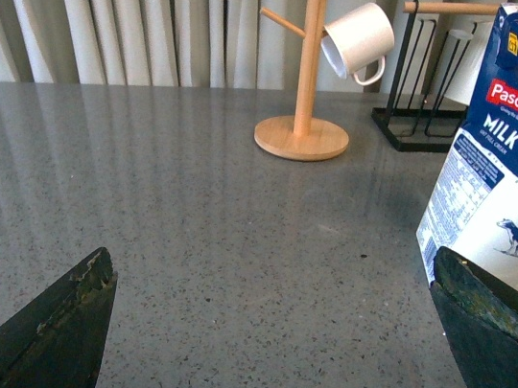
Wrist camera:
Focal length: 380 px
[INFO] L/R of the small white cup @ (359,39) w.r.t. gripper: Right.
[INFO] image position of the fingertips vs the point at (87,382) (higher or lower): Higher.
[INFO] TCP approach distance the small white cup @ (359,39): 38.0 centimetres.
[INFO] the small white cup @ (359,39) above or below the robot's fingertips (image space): Above.
